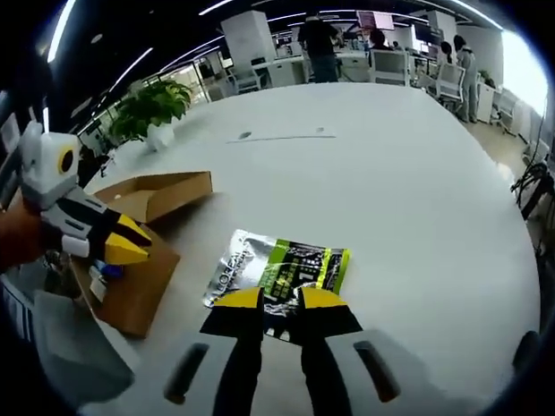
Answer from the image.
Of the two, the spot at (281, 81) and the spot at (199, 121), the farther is the spot at (281, 81).
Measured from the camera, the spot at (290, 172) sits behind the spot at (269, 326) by 166 millimeters.
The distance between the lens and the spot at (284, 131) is 462 millimeters.
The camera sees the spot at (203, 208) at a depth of 334 millimeters.
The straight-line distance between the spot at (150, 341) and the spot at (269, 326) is 188 millimeters.
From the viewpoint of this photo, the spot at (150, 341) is 175 millimeters away.
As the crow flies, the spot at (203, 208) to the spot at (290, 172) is 174 millimeters.
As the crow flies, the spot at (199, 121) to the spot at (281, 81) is 2514 millimeters.
